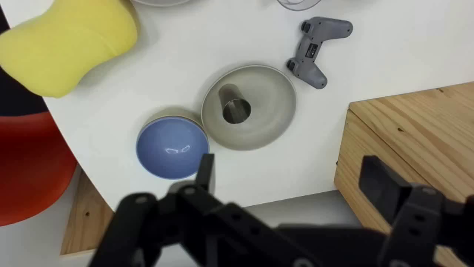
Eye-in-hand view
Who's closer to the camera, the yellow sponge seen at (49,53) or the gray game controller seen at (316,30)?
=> yellow sponge
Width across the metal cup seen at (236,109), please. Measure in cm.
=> 5.0
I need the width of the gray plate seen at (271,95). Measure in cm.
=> 20.8
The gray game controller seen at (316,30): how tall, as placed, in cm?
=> 4.1
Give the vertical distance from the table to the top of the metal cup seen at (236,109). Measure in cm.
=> 9.7
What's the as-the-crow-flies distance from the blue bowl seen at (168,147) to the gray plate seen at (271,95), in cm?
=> 26.9
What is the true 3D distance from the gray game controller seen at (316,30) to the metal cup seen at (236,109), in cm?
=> 22.6
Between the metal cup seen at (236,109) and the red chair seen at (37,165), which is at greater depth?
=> red chair
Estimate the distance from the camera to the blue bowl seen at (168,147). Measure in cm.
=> 62.4
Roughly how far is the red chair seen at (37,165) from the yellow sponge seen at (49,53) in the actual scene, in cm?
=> 50.2
